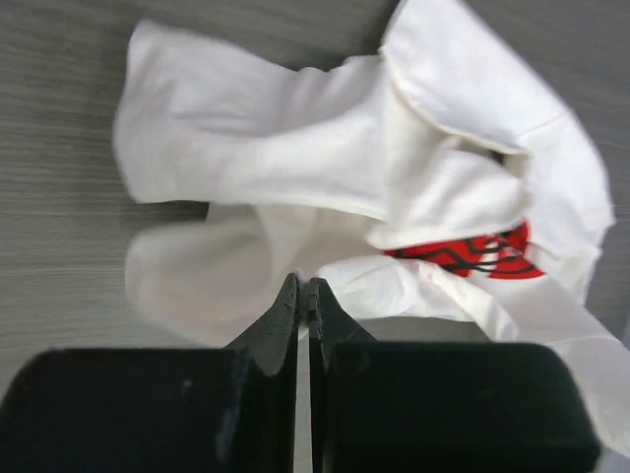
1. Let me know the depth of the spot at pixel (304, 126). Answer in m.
Roughly 0.229 meters.
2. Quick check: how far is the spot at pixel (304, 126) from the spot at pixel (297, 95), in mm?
Looks like 37 millimeters.
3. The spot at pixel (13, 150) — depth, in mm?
I'd say 215 millimeters.
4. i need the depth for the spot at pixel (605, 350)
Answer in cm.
The spot at pixel (605, 350) sits about 34.1 centimeters away.
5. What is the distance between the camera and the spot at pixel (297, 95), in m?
Depth: 0.253 meters.
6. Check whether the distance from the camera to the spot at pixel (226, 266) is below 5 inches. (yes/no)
no
